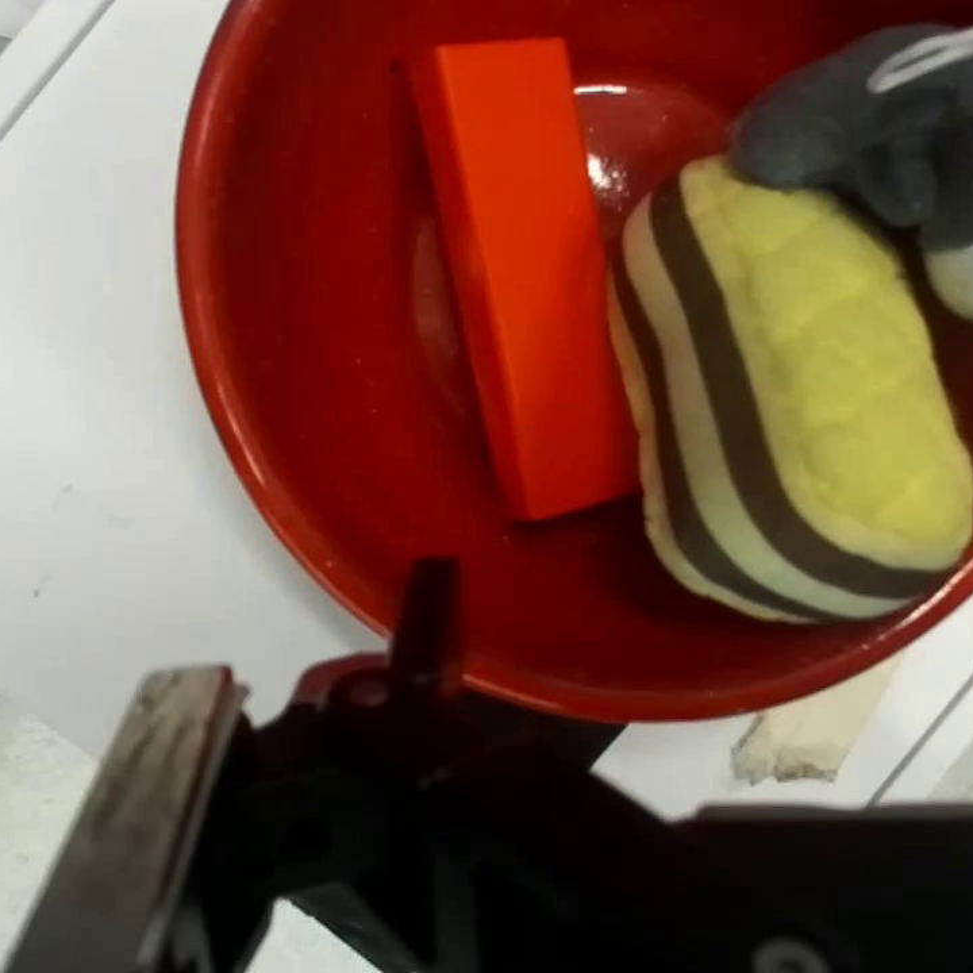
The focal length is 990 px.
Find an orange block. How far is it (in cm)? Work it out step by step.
Pixel: (493, 89)
Edges: (456, 289), (605, 259)
Size in pixels = sqrt((605 - 456)**2 + (289 - 259)**2) = 152 px
True size ~ 3.1 cm
Depth = focal length * true size / size in pixels = 990 * 3.1 / 152 = 20.2 cm
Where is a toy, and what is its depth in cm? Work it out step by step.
Pixel: (806, 461)
Edges: (753, 186), (831, 619)
Size in pixels = sqrt((831 - 753)**2 + (619 - 186)**2) = 440 px
True size ~ 7.6 cm
Depth = focal length * true size / size in pixels = 990 * 7.6 / 440 = 17.1 cm
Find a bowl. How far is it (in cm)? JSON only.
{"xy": [314, 279], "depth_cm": 19.0}
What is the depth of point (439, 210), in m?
0.197
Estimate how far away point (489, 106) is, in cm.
19.2
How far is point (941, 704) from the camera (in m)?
0.236
